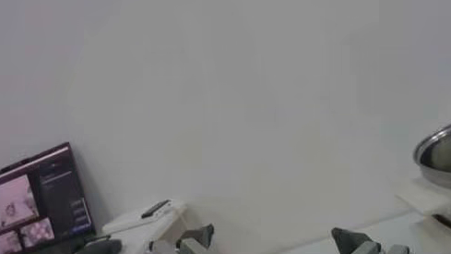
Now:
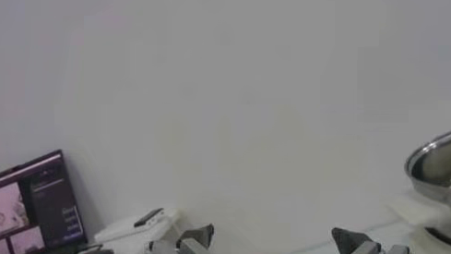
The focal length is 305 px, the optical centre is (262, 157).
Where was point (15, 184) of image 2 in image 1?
[24, 176]
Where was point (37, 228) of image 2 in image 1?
[46, 220]
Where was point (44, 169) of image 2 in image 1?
[53, 162]
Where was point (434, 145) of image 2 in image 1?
[444, 133]
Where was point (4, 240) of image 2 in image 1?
[14, 231]
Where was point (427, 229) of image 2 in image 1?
[436, 217]
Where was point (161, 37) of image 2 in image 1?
[167, 28]
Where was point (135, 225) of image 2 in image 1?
[142, 217]
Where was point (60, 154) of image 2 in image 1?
[68, 147]
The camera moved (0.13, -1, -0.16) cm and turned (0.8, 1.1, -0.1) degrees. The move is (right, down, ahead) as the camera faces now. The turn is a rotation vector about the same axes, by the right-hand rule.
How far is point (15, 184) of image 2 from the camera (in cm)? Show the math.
Match in image 1: (24, 176)
Lens distortion: small
Without the rotation = (24, 176) rotated by (-0.8, -1.1, 0.1) degrees = (14, 180)
Disparity in y = 180 − 184 = -4 px, too small to triangulate
Estimated depth ≈ 79.1 cm
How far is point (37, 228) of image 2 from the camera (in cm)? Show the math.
Match in image 1: (46, 220)
Lens distortion: small
Without the rotation = (46, 220) rotated by (-0.8, -1.1, 0.1) degrees = (36, 225)
Disparity in y = 225 − 228 = -3 px, too small to triangulate
Estimated depth ≈ 78.6 cm
